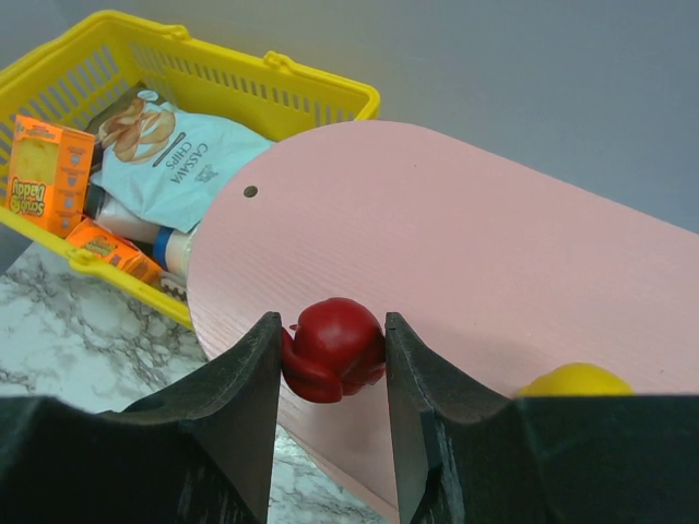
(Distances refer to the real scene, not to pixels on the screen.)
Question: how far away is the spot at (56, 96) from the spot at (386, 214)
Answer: approx. 57.7 cm

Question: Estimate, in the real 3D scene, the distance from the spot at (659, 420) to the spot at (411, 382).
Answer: approx. 5.5 cm

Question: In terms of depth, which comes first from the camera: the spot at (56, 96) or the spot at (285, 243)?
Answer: the spot at (285, 243)

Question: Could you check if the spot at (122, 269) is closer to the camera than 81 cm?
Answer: yep

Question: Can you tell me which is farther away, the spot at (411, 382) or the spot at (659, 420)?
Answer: the spot at (411, 382)

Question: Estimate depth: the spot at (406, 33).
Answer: approx. 48.4 cm

